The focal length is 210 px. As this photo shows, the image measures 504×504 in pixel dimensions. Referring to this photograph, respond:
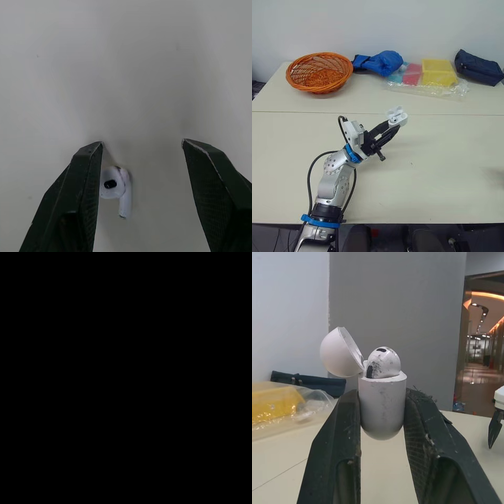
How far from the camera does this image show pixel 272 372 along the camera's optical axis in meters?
0.667

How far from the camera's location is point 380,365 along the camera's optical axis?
0.267 feet

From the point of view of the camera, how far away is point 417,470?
7.1cm

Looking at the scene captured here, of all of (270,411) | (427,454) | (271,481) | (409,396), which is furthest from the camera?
(270,411)

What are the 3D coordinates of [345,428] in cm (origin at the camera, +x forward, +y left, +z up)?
(6.6, 1.1, -1.6)

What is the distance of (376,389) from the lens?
3.10 inches

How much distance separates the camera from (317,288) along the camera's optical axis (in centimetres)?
86.3

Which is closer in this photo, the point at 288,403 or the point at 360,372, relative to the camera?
the point at 360,372

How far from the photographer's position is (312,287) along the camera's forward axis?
32.80 inches

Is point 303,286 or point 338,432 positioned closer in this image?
point 338,432

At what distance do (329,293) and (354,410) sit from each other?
95.4cm

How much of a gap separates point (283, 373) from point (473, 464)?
0.671 m

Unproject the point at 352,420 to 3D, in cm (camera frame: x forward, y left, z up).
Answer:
(6.9, 0.9, -1.4)

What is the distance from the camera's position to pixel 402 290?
84.3 cm

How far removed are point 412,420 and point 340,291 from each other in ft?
3.080

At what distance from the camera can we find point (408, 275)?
83.0 centimetres

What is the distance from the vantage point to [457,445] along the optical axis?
0.063 metres

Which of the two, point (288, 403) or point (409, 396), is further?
point (288, 403)

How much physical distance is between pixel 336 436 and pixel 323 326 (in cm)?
90.5

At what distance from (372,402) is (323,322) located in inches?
35.09

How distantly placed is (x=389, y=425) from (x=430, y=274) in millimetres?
881

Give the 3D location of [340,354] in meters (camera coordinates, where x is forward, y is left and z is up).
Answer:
(0.080, 0.015, 0.009)

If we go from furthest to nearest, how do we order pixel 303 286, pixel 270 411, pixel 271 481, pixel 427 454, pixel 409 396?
pixel 303 286
pixel 270 411
pixel 271 481
pixel 409 396
pixel 427 454
